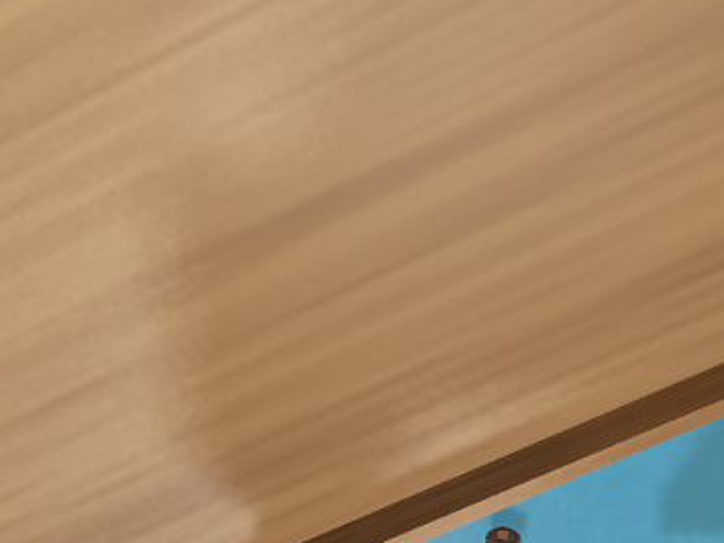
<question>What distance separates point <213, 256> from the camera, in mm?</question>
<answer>~88 mm</answer>
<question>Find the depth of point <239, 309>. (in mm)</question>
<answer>~90 mm</answer>
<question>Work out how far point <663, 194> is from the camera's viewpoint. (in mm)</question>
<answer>~80 mm</answer>
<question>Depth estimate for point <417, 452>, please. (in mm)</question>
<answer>~92 mm</answer>
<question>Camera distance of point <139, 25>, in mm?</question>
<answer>~82 mm</answer>
